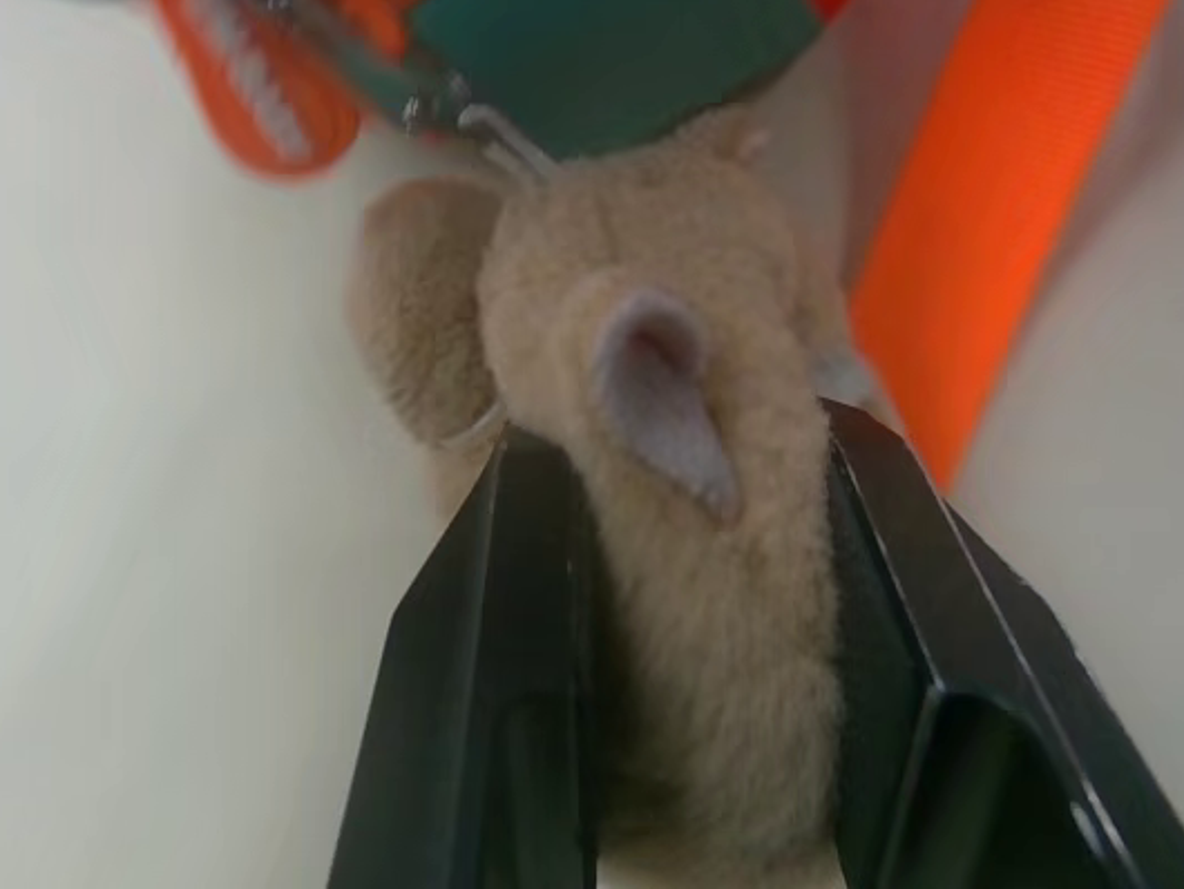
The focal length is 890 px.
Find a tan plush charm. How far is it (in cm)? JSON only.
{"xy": [646, 376], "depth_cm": 7.1}
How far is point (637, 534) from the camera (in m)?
0.067
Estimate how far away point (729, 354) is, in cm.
7.4
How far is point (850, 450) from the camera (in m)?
0.071
